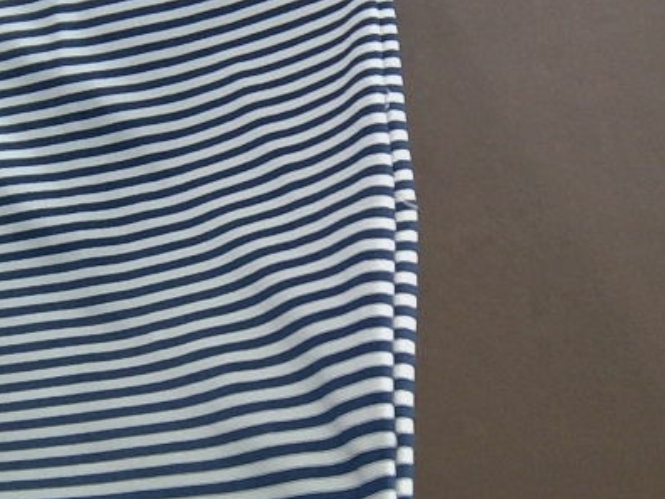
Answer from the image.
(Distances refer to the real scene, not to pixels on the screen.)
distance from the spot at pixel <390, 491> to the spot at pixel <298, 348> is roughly 2 inches
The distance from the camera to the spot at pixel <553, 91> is 9 inches.
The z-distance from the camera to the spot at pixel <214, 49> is 10 inches.
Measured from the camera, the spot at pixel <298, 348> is 9 inches away.
